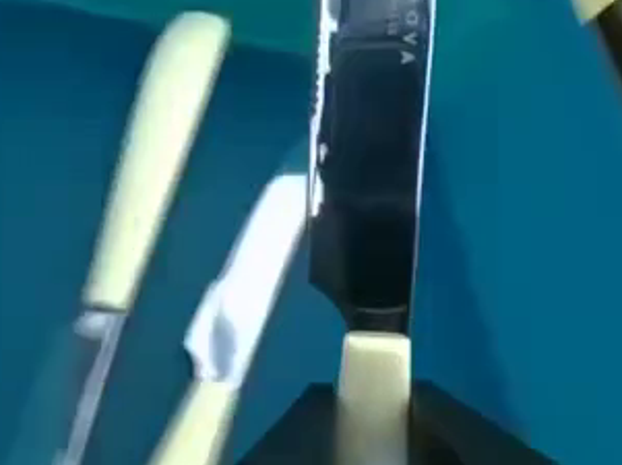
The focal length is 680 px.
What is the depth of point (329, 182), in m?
0.089
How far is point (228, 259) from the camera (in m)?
0.177
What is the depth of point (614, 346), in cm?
18.6
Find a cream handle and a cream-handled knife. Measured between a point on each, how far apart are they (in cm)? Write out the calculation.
Cream handle: at (137, 226), depth ≈ 16.6 cm
Cream-handled knife: at (232, 313), depth ≈ 17.0 cm
Offset across the image ≈ 3.1 cm
Depth offset = 17.0 - 16.6 = 0.4 cm
Distance = √(offset across the image² + depth offset²) = √(3.1² + 0.4²) = 3.1 cm
